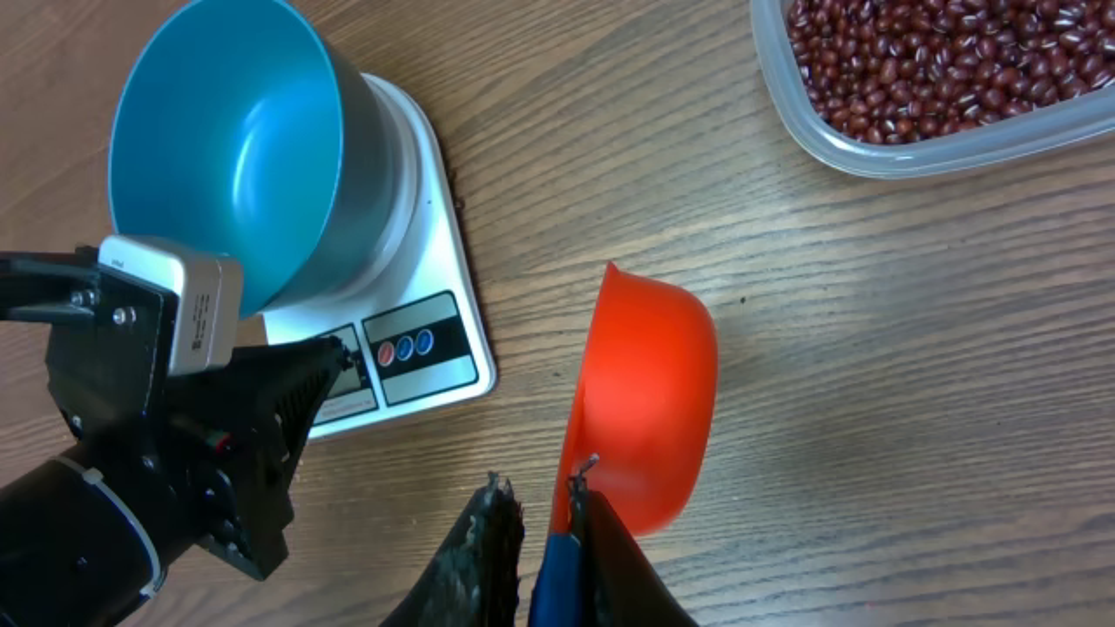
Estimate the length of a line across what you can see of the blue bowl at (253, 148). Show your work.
Real size: about 16.1 cm
Edge pixels: (132, 70), (377, 237)
Size in pixels = sqrt((377 - 132)^2 + (237 - 70)^2) = 297 px
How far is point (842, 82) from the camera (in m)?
0.23
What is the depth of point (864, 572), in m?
0.26
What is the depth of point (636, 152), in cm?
30.6
